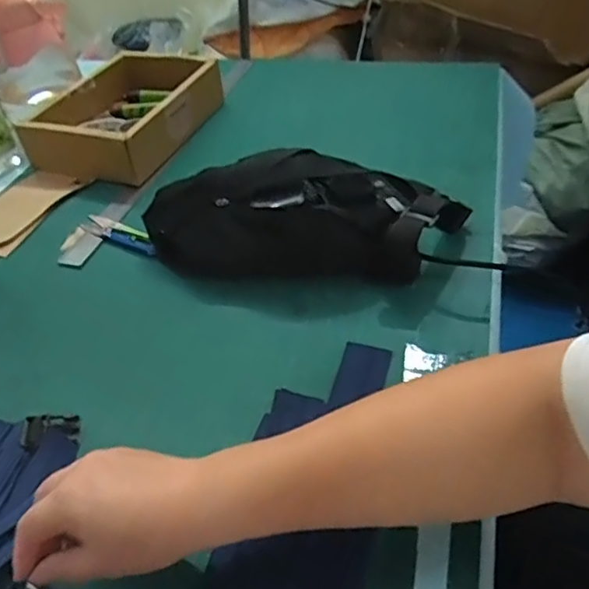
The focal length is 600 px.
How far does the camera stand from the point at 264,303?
55.3 centimetres

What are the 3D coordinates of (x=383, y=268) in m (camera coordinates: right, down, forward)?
(0.083, -0.024, 0.550)

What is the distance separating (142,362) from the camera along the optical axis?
526 millimetres

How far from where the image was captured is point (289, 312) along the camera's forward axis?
1.780ft

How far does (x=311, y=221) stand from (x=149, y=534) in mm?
303

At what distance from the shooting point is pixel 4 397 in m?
0.513

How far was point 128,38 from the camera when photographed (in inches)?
81.80

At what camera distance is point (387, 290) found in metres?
0.552

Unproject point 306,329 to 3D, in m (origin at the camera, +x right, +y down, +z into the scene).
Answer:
(0.010, 0.031, 0.526)

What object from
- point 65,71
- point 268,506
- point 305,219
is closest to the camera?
point 268,506

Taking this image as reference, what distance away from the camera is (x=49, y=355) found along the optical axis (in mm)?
548

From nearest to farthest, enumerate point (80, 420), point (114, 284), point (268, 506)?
point (268, 506), point (80, 420), point (114, 284)

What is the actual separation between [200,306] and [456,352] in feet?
0.781

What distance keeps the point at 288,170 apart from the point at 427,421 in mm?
334

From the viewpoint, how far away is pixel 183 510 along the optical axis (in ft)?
1.067

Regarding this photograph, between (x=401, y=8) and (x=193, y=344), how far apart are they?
1.258m

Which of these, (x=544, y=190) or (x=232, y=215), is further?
(x=544, y=190)

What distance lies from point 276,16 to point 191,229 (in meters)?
1.213

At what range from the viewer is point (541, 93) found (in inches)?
59.93

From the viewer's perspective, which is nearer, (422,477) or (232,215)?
(422,477)

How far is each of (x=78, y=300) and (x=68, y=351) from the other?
0.210 ft

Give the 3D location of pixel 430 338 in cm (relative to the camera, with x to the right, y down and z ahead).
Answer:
(11.7, 3.8, 51.2)

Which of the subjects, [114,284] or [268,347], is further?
[114,284]
